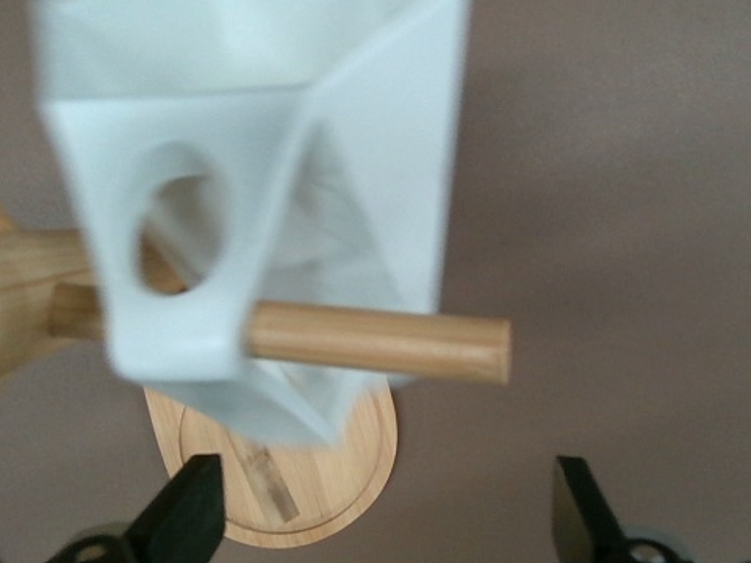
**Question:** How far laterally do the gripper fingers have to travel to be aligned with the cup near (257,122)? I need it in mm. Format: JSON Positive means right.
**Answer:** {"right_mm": -19}

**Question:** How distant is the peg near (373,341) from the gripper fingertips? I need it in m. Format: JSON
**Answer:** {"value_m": 0.09}

